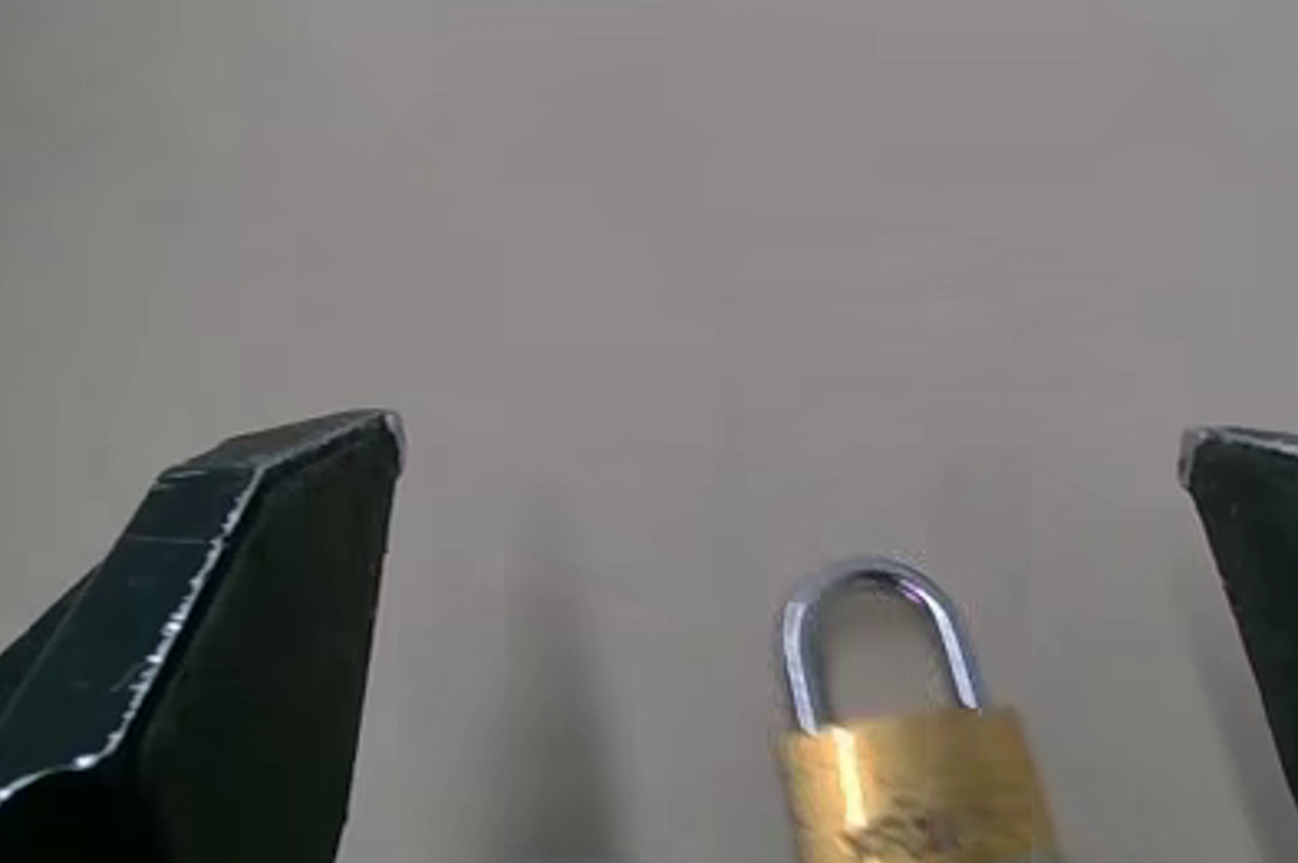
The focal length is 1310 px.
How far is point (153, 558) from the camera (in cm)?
6.7
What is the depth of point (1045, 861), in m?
0.122
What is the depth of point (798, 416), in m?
0.157
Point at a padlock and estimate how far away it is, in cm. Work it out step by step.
Position in the image: (924, 821)
Opposite edges: (792, 804), (1019, 724)
Span in the image = √((1019 - 792)² + (804 - 724)²) = 241 px
Actual span ≈ 2.4 cm
Distance = focal length · actual span / span in the image = 1310 · 2.4 / 241 = 13.0 cm
